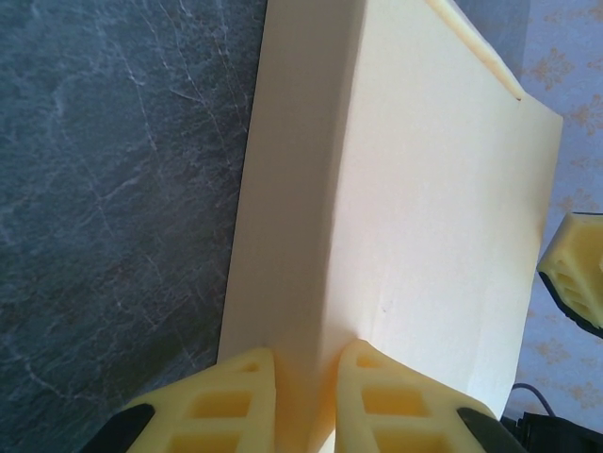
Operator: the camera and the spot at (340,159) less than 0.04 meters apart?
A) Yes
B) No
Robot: B
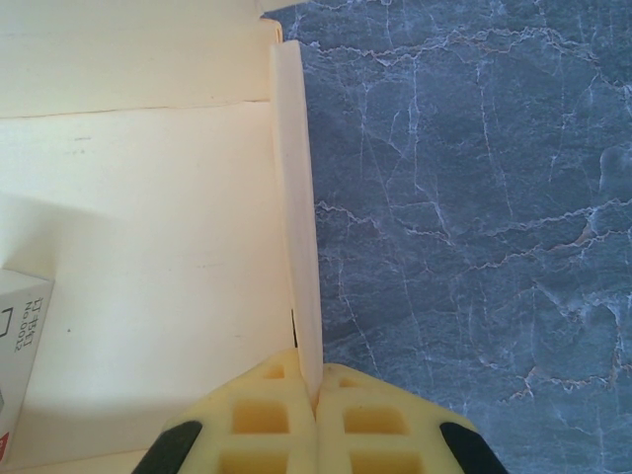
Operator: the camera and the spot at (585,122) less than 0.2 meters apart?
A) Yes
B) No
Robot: A
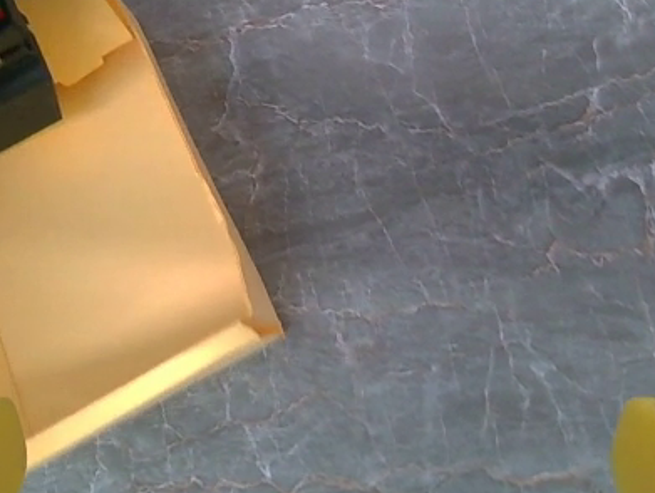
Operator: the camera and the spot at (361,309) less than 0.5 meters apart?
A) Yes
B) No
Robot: A
